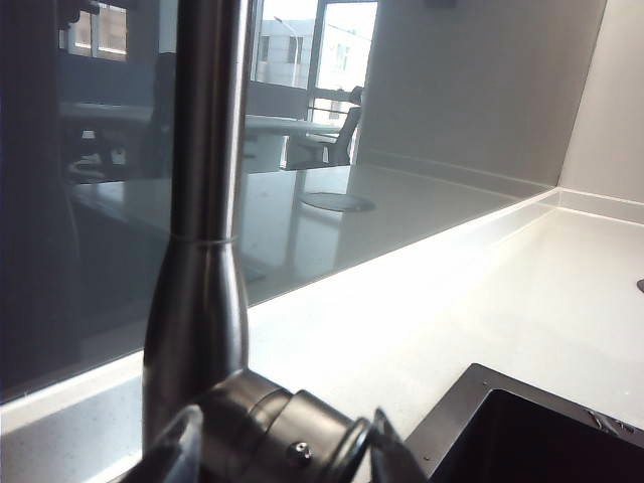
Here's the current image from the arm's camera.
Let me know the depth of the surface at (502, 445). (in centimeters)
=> Approx. 36.3 cm
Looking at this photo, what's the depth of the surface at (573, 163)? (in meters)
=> Approx. 1.252 m
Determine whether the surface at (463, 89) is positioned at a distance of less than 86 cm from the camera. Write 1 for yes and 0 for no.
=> 1
